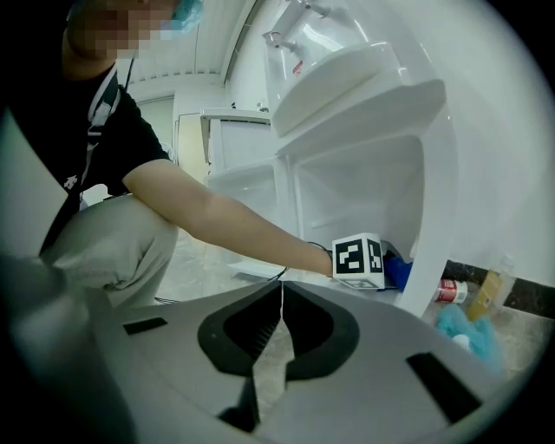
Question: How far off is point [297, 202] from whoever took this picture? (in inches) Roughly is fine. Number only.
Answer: 12

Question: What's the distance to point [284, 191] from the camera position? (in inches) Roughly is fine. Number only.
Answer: 12

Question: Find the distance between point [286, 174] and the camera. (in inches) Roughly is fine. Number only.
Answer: 12

